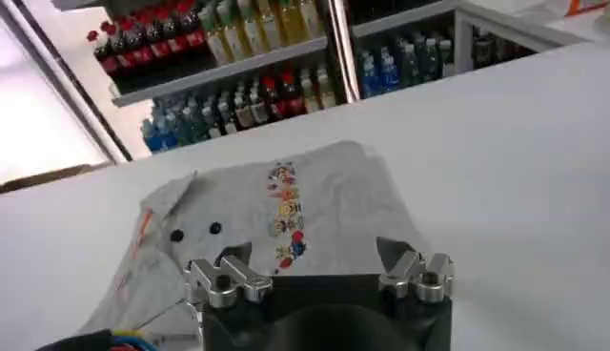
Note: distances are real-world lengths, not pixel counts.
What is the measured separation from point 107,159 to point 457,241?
7.895 feet

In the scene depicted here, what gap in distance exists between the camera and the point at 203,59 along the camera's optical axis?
122.4cm

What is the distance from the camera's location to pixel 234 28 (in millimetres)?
1143

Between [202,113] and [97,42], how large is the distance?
44.9 cm

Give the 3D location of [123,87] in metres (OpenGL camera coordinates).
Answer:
(-0.749, 0.379, -1.264)

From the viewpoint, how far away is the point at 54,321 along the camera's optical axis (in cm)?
32.3

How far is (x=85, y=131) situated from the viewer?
200.1cm

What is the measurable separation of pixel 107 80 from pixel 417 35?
5.664 ft

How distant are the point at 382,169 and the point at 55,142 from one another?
8.110 ft

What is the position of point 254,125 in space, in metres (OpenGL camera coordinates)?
(-0.230, 0.239, -1.352)

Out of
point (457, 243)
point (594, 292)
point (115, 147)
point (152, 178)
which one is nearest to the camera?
point (594, 292)

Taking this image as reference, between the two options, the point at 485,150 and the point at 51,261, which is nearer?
the point at 485,150

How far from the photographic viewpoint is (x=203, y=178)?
0.462 m

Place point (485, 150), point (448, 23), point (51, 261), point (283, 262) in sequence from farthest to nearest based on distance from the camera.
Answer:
point (448, 23), point (51, 261), point (485, 150), point (283, 262)

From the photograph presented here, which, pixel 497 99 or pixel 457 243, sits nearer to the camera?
pixel 457 243

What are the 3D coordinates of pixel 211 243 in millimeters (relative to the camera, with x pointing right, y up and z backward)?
(-109, -70, -353)

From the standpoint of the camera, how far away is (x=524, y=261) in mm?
246

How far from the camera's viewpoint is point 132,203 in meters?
0.464

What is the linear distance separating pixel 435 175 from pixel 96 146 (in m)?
2.326

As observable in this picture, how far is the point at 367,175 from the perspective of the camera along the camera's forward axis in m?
0.374

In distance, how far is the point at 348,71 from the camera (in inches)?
44.32

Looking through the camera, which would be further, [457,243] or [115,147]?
[115,147]

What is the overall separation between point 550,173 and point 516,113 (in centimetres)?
12.2
